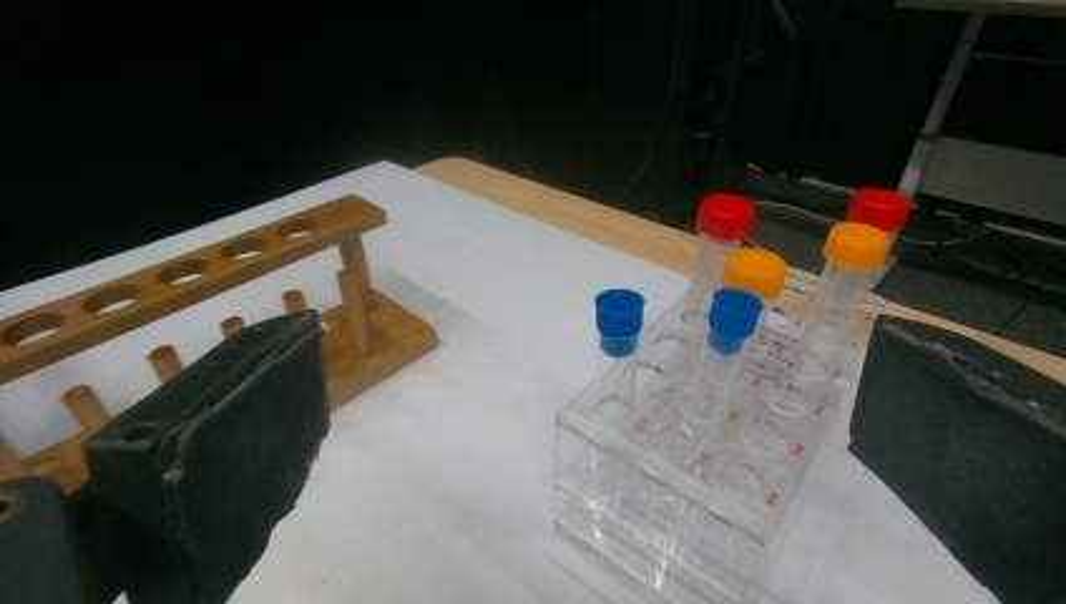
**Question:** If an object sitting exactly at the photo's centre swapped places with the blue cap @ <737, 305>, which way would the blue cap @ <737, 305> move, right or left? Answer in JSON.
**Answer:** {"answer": "left"}

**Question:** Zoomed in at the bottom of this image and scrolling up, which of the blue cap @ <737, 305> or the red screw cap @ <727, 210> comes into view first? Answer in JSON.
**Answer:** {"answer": "the blue cap"}

